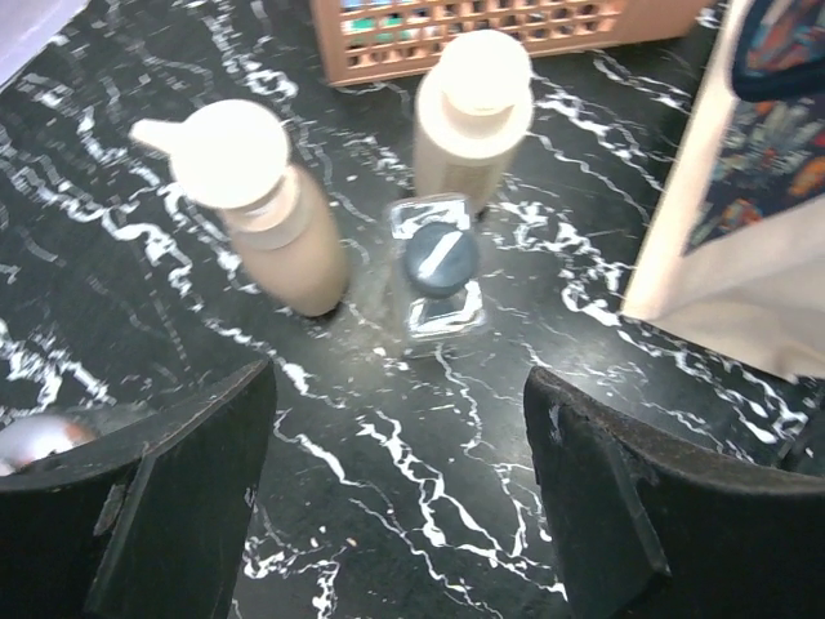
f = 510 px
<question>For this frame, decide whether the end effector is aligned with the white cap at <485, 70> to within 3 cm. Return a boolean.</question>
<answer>False</answer>
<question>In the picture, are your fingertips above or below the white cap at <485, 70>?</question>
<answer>Below</answer>
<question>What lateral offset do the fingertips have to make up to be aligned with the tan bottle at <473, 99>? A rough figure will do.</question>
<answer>4 cm to the right</answer>
